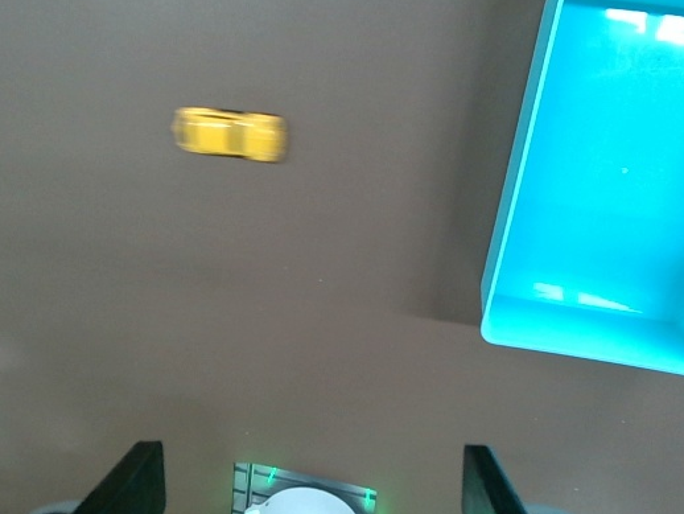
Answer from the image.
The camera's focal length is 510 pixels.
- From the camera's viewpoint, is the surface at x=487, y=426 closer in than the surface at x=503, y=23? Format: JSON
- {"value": false}
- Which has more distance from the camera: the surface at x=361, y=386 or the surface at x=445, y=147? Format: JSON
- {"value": "surface at x=361, y=386"}
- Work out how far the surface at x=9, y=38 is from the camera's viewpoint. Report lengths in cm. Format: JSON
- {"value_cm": 55.0}
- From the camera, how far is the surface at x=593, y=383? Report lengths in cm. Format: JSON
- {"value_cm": 58.1}
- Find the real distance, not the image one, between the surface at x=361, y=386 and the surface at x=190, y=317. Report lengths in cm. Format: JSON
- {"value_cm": 22.6}
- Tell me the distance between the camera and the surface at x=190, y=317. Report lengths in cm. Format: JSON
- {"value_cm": 62.9}
